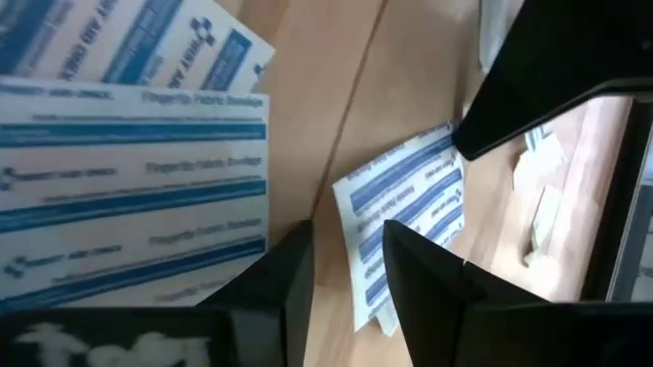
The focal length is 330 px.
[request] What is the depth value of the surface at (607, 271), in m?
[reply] approximately 0.321 meters
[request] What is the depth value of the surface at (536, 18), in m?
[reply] approximately 0.115 meters
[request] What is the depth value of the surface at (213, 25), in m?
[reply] approximately 0.080 meters
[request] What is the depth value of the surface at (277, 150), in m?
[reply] approximately 0.096 meters
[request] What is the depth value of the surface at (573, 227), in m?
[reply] approximately 0.284 meters
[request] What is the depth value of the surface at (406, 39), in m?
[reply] approximately 0.123 meters
